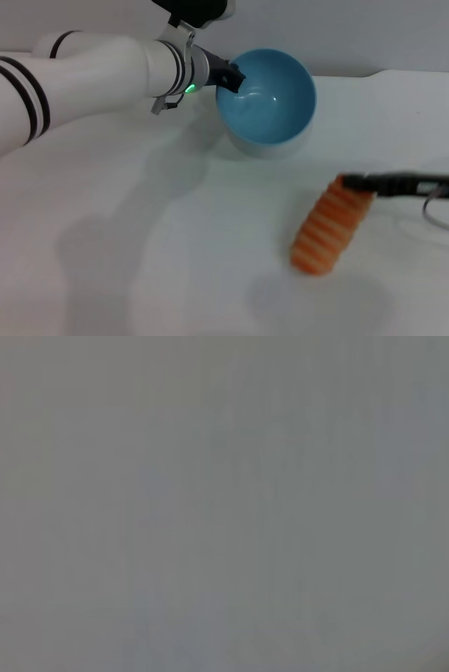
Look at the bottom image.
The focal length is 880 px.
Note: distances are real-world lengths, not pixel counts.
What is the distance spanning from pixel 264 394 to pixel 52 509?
69mm

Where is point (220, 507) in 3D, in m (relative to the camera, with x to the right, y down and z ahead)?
(-0.001, 0.001, 0.266)

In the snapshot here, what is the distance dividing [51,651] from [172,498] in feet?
0.187

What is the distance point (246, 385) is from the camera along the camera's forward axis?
25.1 centimetres

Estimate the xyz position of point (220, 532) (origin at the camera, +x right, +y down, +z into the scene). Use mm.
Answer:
(-1, 9, 271)

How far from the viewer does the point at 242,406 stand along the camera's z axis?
0.832 ft

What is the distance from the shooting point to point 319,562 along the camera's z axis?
30.2 cm

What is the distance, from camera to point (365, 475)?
29.6 cm

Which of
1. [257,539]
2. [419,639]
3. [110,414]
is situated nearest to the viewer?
[110,414]

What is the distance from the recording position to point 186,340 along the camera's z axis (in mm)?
234

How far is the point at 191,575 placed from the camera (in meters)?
0.272

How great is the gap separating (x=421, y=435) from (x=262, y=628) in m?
0.084

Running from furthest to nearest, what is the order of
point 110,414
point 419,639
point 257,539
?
1. point 419,639
2. point 257,539
3. point 110,414

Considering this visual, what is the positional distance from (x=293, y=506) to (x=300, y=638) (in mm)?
58

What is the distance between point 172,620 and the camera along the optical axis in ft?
0.906

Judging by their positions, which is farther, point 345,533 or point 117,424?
point 345,533

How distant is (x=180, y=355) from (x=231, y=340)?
1.6 centimetres

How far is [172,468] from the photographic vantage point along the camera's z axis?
250mm

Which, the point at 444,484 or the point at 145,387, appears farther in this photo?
the point at 444,484

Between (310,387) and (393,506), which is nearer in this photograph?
(310,387)

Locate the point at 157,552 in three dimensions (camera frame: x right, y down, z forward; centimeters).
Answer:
(-2.0, 1.4, 26.0)

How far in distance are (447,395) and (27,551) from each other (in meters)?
0.150

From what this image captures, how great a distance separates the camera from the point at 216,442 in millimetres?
254
